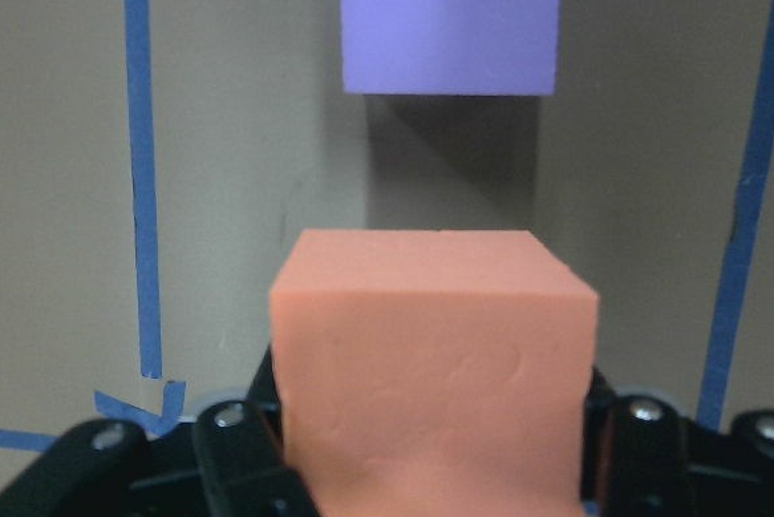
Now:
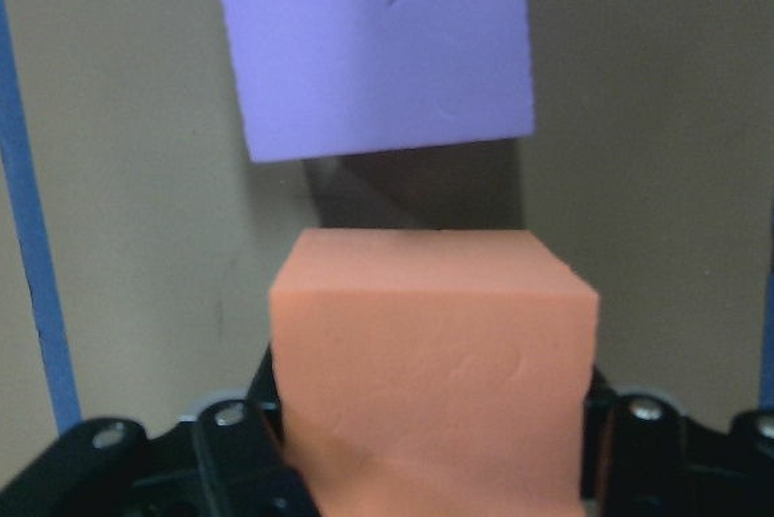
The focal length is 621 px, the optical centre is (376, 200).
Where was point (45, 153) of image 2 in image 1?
[162, 78]
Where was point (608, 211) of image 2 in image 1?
[605, 177]
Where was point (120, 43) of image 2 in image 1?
out of view
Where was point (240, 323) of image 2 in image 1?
[298, 234]
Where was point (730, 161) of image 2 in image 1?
[707, 147]
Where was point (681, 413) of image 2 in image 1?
on the gripper
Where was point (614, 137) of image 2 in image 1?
[616, 117]
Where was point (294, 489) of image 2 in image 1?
on the gripper
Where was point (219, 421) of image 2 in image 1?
on the gripper
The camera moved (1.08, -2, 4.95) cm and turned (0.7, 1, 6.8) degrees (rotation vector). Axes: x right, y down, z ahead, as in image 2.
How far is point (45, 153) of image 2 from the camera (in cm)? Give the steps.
In image 1: (162, 78)
Lens distortion: small
With the camera's turn undone = (162, 78) rotated by (-0.7, -1, -6.8) degrees = (138, 112)
Shift in x = 138 - 45 = 93 px
Pixels from centre = 138 - 376 = -238 px
Depth = (focal length * move right - pixels from centre * move ahead) / shift = (621 * 1.08 - (-238) * 4.95) / 93 = (670.68 - (-1178.1)) / 93 = 1848.78 / 93 = 19.9 cm
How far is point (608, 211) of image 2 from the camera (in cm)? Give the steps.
In image 1: (605, 177)
Lens distortion: small
With the camera's turn undone = (605, 177) rotated by (-0.7, -1, -6.8) degrees = (589, 159)
Shift in y = 159 - 211 = -52 px
Pixels from centre = 159 - 200 = -41 px
Depth = (focal length * move down - pixels from centre * move ahead) / shift = (621 * (-2) - (-41) * 4.95) / (-52) = (-1242 - (-202.95)) / (-52) = -1039.05 / (-52) = 20.0 cm
